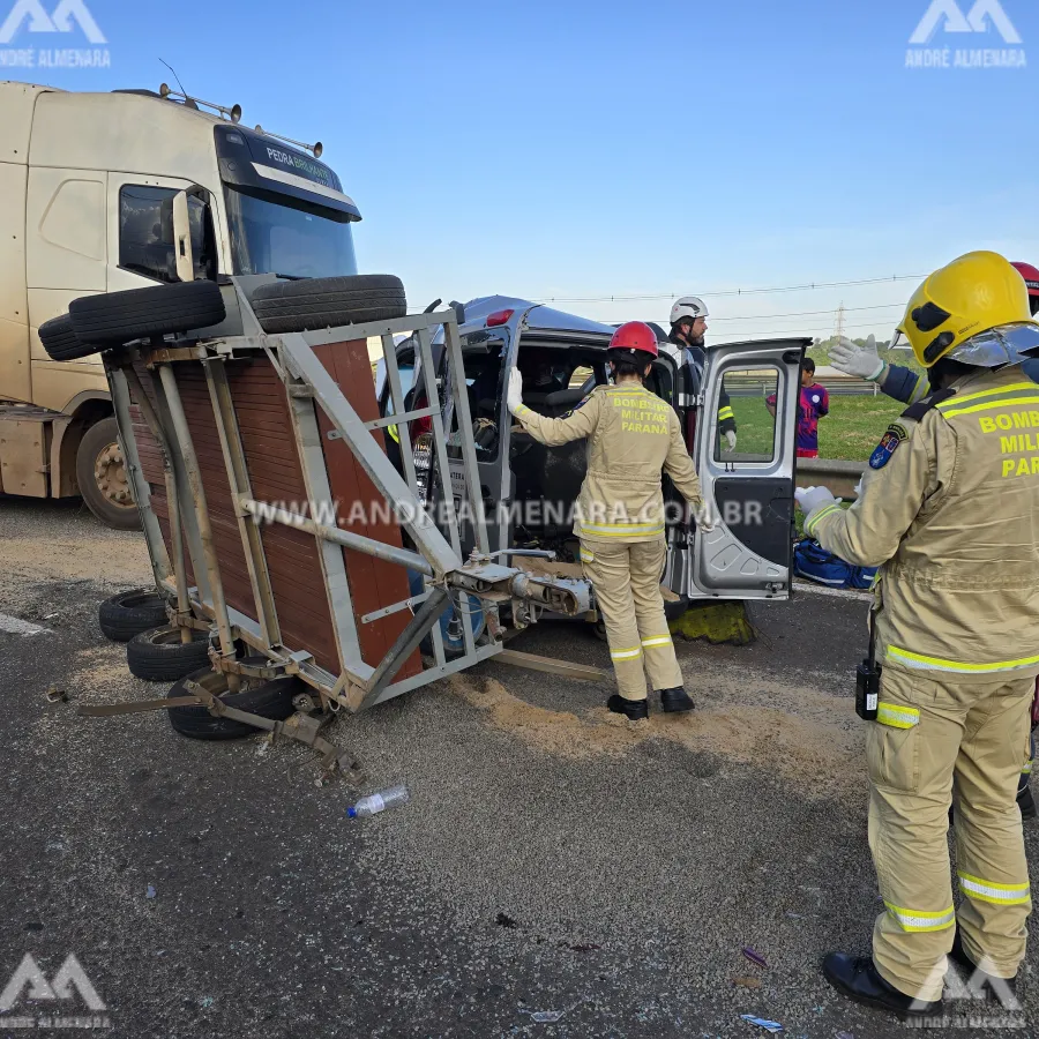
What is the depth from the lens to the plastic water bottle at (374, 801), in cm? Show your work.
Edges: (347, 813), (408, 791)
True size across the view ≈ 26.6 cm
Size in the image = sqrt((408 - 347)^2 + (813 - 791)^2) = 65 px
Focal length ≈ 740 px
Depth = focal length * true size / size in the image = 740 * 26.6 / 65 = 302.8 cm
